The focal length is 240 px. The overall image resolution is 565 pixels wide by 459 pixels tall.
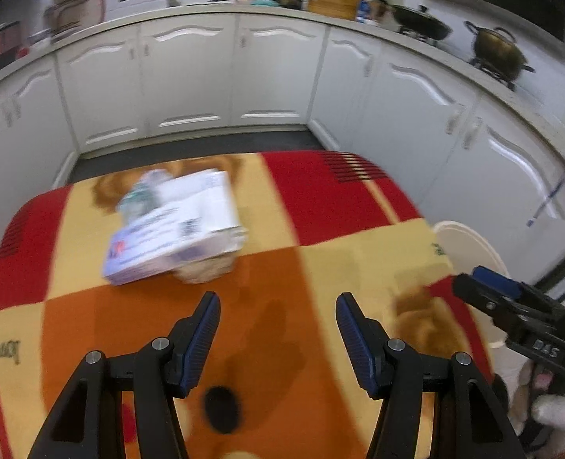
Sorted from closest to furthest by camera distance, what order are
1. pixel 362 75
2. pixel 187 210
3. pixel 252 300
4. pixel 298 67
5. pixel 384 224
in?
1. pixel 187 210
2. pixel 252 300
3. pixel 384 224
4. pixel 362 75
5. pixel 298 67

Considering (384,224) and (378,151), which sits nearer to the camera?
(384,224)

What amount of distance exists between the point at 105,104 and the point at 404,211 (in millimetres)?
1340

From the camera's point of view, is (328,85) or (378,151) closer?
(378,151)

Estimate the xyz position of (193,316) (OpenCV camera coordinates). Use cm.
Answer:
(-3.8, 3.7, 9.3)

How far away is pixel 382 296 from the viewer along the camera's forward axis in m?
0.200

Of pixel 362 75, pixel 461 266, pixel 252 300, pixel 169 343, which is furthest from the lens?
pixel 362 75

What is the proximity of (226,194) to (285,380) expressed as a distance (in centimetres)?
13.5

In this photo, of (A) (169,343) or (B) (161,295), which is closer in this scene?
(A) (169,343)

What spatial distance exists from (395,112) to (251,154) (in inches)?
27.53

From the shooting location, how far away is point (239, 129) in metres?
1.297

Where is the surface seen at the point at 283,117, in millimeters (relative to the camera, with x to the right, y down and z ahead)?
(10, -657, 1309)

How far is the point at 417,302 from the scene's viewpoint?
0.201 m

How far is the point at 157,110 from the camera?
1.022 m

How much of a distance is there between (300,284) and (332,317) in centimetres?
3.9

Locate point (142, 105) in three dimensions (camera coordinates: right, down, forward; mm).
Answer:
(-705, -642, 962)

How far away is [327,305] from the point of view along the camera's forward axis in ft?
0.618

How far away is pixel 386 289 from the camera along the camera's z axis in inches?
8.08

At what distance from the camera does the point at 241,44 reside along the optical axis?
35.31 inches

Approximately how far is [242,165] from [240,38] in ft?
3.363

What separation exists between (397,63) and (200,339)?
954mm

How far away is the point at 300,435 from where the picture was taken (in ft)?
0.393

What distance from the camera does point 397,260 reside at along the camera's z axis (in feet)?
0.752
